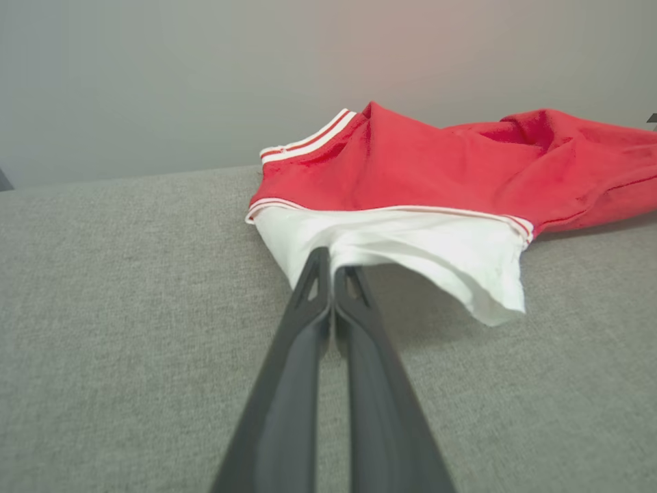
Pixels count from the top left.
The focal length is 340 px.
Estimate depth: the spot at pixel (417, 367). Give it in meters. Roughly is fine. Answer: Its depth is about 0.16m.
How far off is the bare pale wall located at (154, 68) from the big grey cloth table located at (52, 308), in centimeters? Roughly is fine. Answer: Best guess: 34cm.
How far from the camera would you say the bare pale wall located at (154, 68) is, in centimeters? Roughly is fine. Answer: Estimated at 39cm.
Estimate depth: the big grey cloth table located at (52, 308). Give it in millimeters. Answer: It's 167mm away.
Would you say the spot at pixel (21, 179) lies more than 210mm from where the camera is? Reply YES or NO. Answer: YES
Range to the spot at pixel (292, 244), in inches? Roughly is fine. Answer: Its depth is about 6in.
